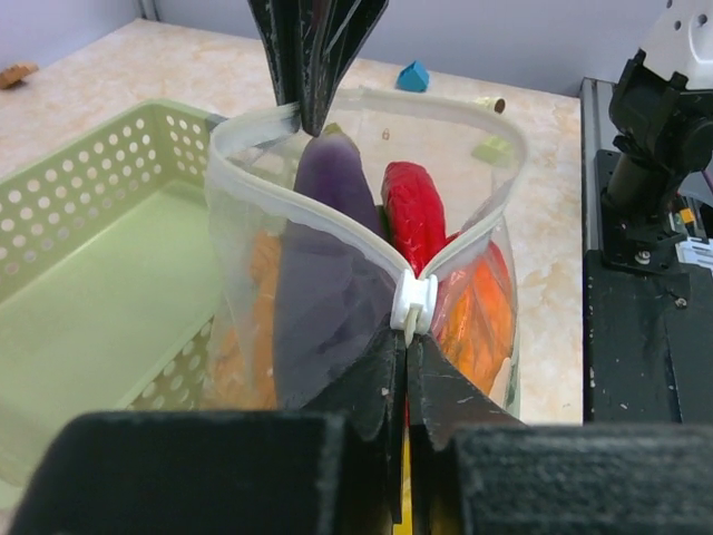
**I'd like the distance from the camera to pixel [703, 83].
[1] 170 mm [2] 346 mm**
[2] 346 mm

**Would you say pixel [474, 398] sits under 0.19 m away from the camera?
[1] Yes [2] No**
[1] Yes

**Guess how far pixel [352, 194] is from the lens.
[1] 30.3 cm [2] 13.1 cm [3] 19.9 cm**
[3] 19.9 cm

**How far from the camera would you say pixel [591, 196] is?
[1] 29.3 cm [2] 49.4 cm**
[2] 49.4 cm

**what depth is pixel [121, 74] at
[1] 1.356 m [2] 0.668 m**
[2] 0.668 m

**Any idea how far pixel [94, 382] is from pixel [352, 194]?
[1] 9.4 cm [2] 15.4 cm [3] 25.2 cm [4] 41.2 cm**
[3] 25.2 cm

